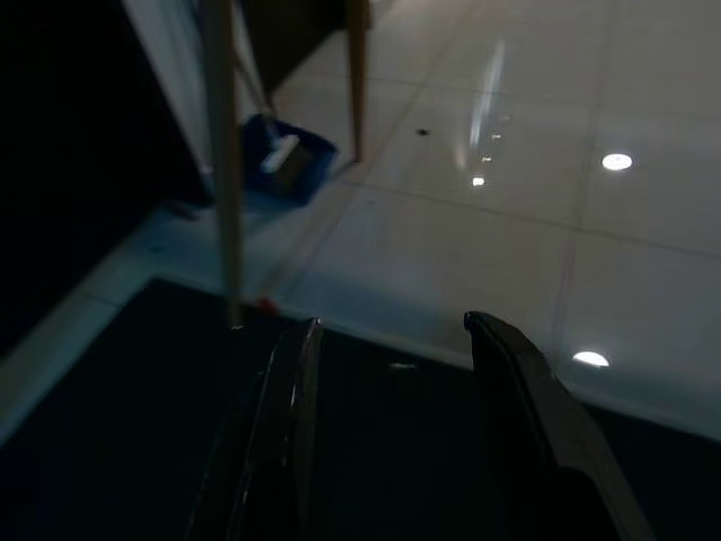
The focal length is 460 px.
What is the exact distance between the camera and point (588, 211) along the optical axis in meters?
1.136

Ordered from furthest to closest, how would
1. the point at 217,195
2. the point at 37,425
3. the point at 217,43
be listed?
the point at 37,425
the point at 217,195
the point at 217,43

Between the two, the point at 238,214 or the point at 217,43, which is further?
the point at 238,214

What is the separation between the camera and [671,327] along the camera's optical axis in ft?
3.001

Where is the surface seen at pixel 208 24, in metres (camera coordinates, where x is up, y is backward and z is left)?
(0.295, -0.564, 0.185)

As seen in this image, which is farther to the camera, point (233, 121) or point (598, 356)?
point (598, 356)

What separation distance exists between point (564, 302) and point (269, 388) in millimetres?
1001

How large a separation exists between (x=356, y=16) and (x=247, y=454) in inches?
40.57

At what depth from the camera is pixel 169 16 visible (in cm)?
100.8

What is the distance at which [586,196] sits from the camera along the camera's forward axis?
116.8 centimetres

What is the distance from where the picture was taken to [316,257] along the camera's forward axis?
1125 mm

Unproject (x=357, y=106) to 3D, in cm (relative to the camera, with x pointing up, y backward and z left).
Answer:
(40.0, -116.2, 0.7)

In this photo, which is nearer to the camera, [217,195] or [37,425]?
[217,195]

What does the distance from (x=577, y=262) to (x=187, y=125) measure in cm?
97.3

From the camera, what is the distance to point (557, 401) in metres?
0.076

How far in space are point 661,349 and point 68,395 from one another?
3.868 ft

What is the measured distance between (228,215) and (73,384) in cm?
51.1

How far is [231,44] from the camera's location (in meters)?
0.592

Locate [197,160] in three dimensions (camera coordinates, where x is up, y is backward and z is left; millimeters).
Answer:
(269, -1185, 418)

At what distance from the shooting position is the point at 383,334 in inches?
37.87

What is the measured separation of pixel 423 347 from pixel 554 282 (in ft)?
1.097

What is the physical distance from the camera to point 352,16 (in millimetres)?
947

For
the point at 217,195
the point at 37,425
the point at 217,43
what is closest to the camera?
the point at 217,43
